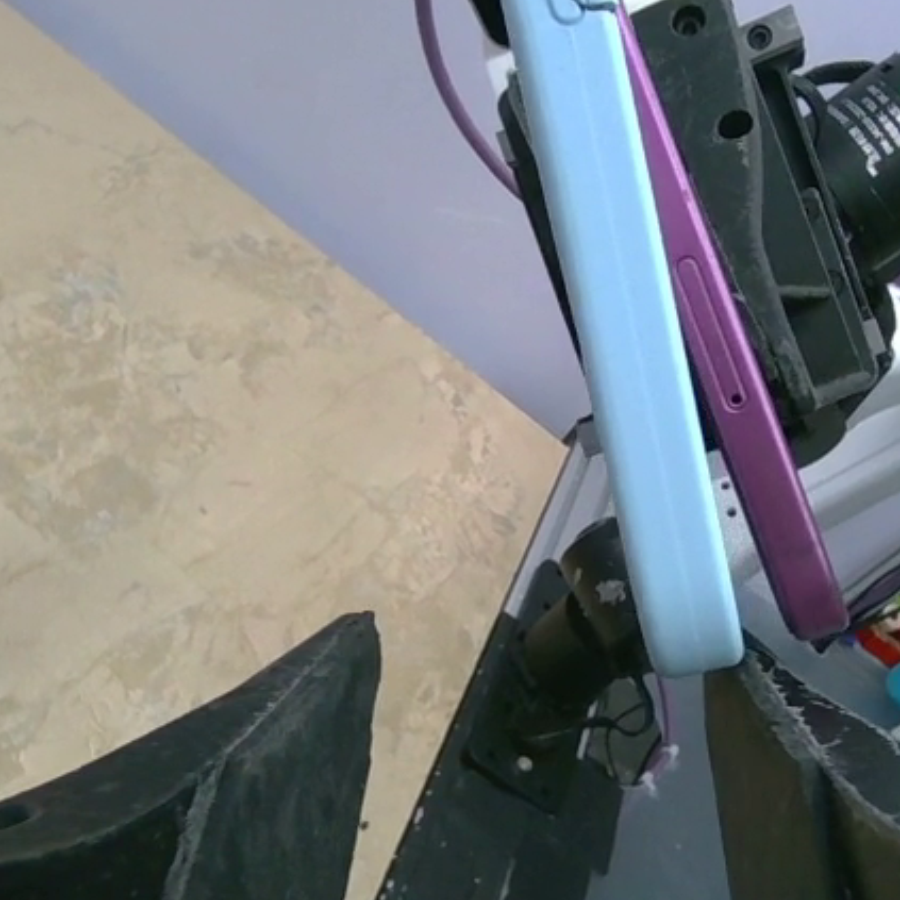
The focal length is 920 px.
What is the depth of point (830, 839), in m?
0.07
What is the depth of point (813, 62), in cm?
66.7
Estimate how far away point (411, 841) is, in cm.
48.2
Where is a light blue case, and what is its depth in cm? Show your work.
Location: (645, 475)
Edge pixels: (575, 324), (674, 305)
Apparent size = √((674 - 575)² + (324 - 305)²) = 101 px
Real size ≈ 1.2 cm
Depth = focal length × real size / apparent size = 920 × 1.2 / 101 = 10.9 cm
